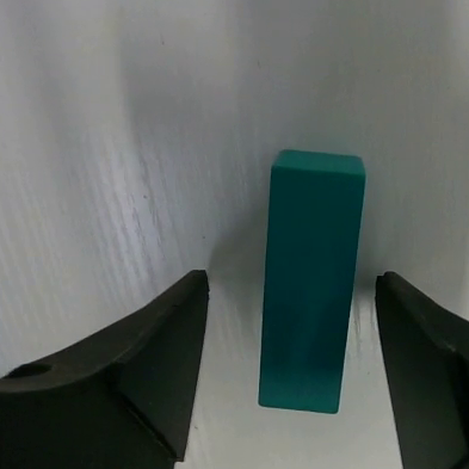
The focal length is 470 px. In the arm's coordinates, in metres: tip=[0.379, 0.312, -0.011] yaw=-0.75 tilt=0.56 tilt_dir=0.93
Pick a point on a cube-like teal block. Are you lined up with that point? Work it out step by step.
Cube-like teal block: pixel (316, 187)
Going straight down, the gripper lands at: (291, 282)
Gap right in the picture: about 0.008 m
Gap up in the picture: about 0.035 m
Picture right, in the arm's axes = (cos(yaw), sin(yaw)) = (cos(-0.75), sin(-0.75)) = (0.732, -0.682)
Picture up, in the arm's axes = (-sin(yaw), cos(yaw)) = (0.682, 0.732)
Move = gap right * picture right + gap up * picture up = 0.008 * (0.732, -0.682) + 0.035 * (0.682, 0.732) = (0.030, 0.020) m
Goal = tip + move = (0.379, 0.312) + (0.030, 0.020) = (0.409, 0.332) m
Length of the move = sqrt(0.030^2 + 0.020^2) = 0.036 m
Lined up (within 0.02 m)? 0.036 >= 0.02, so no
